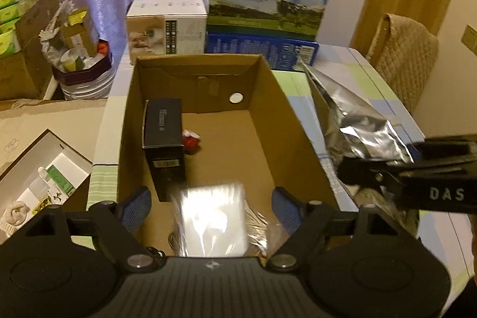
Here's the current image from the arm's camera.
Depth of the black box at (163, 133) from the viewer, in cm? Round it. 26
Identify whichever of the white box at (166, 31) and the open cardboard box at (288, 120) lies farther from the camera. white box
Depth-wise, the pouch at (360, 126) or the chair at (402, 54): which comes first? pouch
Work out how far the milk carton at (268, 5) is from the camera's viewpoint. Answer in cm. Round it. 48
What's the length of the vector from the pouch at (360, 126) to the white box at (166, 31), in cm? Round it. 47
